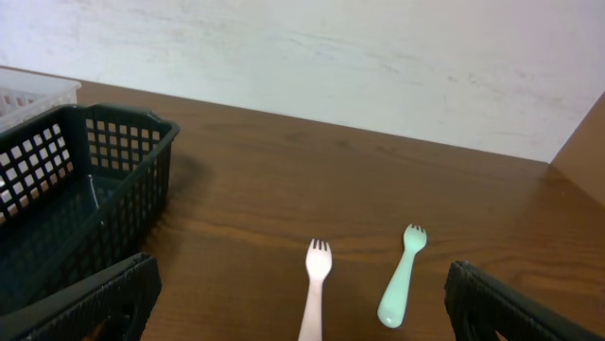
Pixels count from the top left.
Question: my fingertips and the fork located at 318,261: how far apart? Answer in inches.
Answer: 8.7 in

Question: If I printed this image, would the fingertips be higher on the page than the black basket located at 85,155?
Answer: no

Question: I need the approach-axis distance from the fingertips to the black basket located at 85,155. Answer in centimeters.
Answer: 24.5 cm

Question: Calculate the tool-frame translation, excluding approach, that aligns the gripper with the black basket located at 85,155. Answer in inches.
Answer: 9.6 in to the left, 2.3 in down

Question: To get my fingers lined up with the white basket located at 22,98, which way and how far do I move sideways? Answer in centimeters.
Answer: 33.7 cm to the left

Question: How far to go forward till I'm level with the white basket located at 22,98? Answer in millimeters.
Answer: 294 mm

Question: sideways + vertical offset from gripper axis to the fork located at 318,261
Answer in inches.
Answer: 0.7 in to the right, 5.5 in down

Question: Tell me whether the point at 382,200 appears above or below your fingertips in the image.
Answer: above

